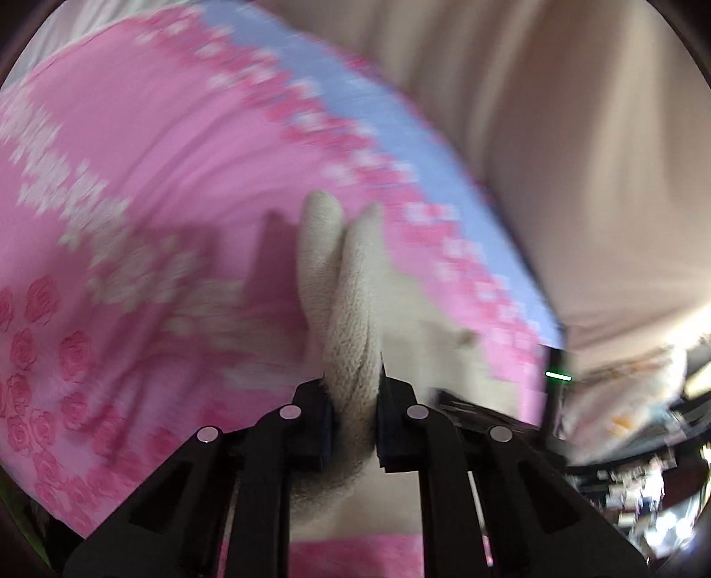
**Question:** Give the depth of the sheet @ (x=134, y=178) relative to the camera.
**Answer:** 0.166 m

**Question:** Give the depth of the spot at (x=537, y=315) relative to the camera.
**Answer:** 0.616 m

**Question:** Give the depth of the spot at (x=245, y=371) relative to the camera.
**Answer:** 0.200 m

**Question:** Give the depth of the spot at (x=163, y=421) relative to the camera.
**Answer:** 0.149 m

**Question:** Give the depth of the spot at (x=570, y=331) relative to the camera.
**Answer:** 0.675 m

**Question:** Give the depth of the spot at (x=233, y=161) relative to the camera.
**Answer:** 0.233 m

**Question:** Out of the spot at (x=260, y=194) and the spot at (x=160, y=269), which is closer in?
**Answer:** the spot at (x=160, y=269)

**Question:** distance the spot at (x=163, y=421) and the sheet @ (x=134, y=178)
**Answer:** 0.202 m

